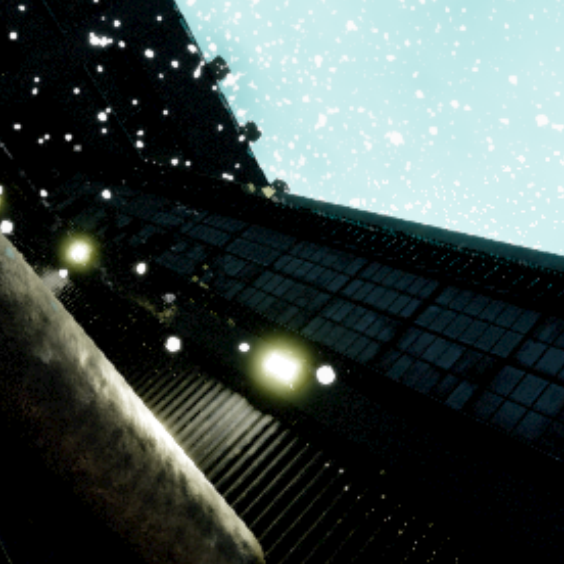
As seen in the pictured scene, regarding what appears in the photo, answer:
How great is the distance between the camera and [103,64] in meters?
22.7

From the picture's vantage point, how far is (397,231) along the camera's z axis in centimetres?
798

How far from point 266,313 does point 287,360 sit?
1468 mm

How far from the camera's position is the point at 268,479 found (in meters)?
6.04

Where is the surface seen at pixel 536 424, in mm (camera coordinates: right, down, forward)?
(2149, 1198, 5451)

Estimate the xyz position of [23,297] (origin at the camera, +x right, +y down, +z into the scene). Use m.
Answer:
(-1.41, 0.09, 3.61)

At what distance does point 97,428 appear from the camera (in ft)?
12.9

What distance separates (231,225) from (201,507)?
6.32m

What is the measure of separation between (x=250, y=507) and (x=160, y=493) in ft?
5.69

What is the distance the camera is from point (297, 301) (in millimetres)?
8199

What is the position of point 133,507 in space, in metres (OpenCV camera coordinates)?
(-0.94, 1.45, 4.19)

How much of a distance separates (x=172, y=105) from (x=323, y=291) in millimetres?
18249

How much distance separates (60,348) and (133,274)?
6.63 metres

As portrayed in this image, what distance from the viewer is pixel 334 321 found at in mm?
7589

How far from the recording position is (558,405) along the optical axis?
5.49 metres

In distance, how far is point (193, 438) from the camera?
6889 millimetres

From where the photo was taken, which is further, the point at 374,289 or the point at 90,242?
the point at 90,242

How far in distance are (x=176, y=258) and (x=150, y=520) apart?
6488 mm

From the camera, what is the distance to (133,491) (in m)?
4.18
